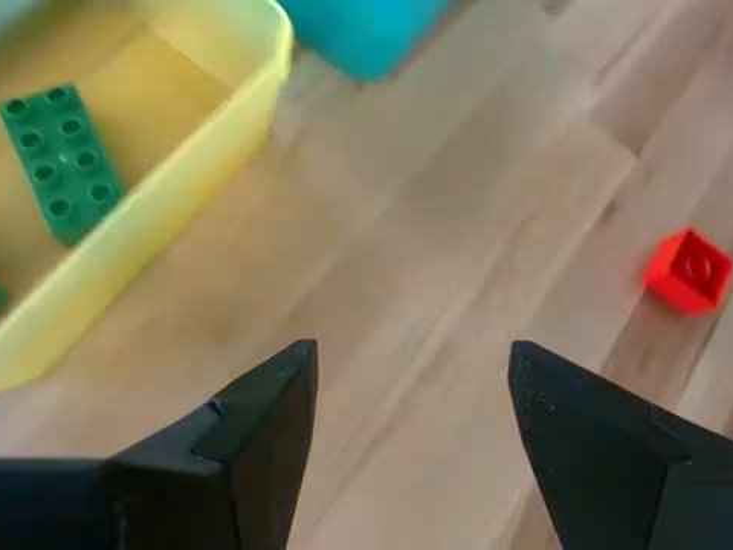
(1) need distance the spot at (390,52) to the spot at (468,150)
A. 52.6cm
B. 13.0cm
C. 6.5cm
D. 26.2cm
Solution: C.
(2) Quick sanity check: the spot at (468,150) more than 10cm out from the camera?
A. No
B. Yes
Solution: B.
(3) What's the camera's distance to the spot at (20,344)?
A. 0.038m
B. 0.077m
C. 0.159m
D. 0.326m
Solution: C.
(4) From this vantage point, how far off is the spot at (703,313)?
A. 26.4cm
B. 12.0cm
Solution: A.
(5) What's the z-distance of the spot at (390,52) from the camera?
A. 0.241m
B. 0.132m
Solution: A.
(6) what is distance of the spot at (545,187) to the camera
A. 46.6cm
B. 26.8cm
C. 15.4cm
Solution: B.
